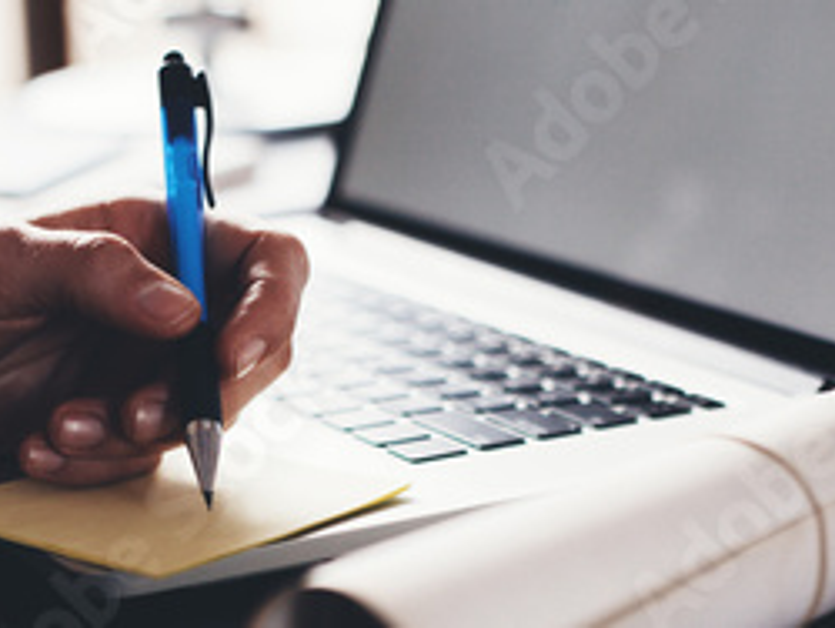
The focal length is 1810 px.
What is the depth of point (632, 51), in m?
0.65
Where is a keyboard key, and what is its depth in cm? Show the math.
Location: (472, 429)
Edges: (419, 419), (522, 442)
Span in pixels = sqrt((522 - 419)^2 + (442 - 419)^2) = 106 px
Physical span: about 3.2 cm
Depth = focal length * physical span / span in pixels = 1810 * 3.2 / 106 = 54.6 cm
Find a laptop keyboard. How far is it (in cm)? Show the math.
Location: (452, 379)
Edges: (298, 355), (719, 405)
Span in pixels = sqrt((719 - 298)^2 + (405 - 355)^2) = 424 px
Physical span: about 14.0 cm
Depth = focal length * physical span / span in pixels = 1810 * 14.0 / 424 = 59.8 cm
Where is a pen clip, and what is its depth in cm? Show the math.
Location: (208, 131)
Edges: (202, 75), (212, 205)
Span in pixels = sqrt((212 - 202)^2 + (205 - 75)^2) = 130 px
Physical span: about 4.1 cm
Depth = focal length * physical span / span in pixels = 1810 * 4.1 / 130 = 57.1 cm
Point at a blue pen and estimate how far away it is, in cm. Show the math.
Location: (192, 262)
Edges: (175, 51), (205, 506)
Span in pixels = sqrt((205 - 175)^2 + (506 - 51)^2) = 456 px
Physical span: about 13.9 cm
Depth = focal length * physical span / span in pixels = 1810 * 13.9 / 456 = 55.2 cm
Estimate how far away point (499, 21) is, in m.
0.71
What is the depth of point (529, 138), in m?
0.69
